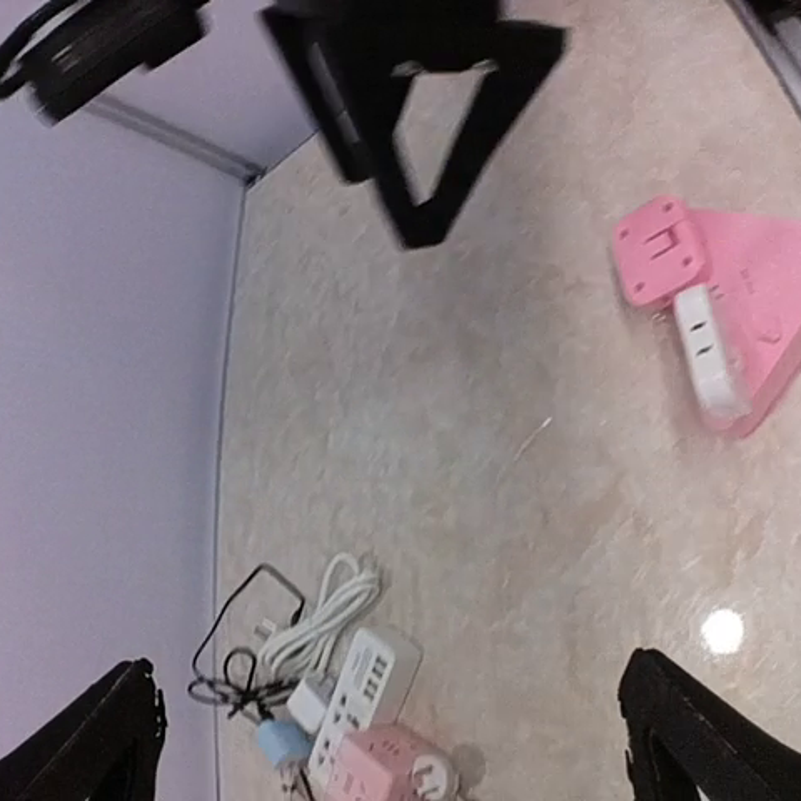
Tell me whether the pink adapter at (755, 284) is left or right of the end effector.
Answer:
right
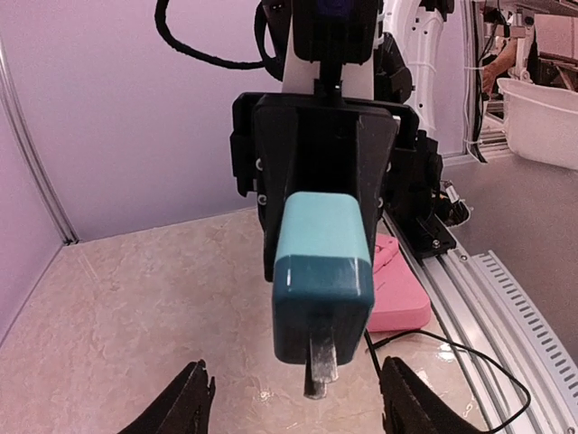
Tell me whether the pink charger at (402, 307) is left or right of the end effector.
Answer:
right
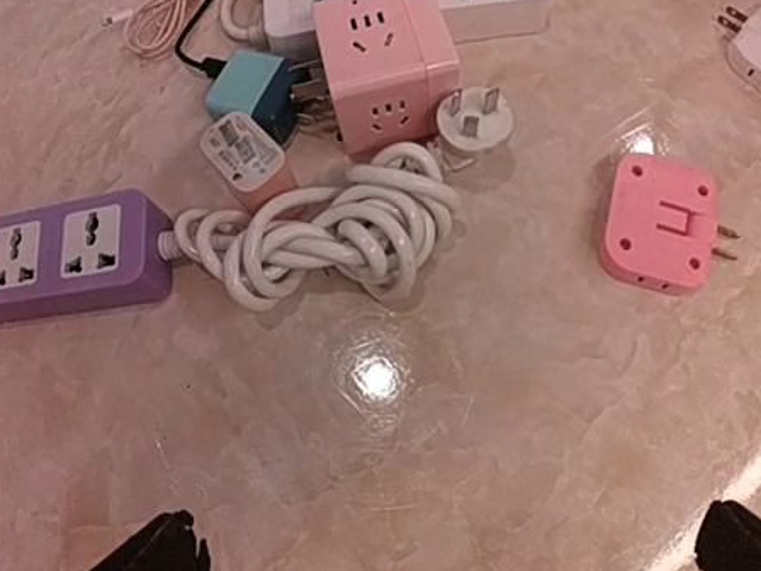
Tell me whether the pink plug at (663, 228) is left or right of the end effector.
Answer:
right
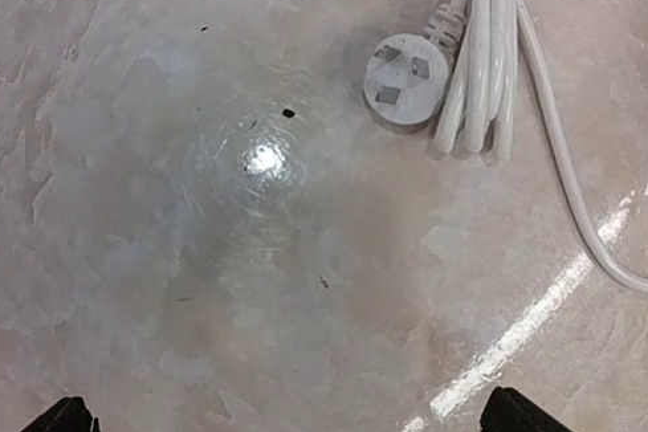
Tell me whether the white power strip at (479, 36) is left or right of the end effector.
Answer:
right
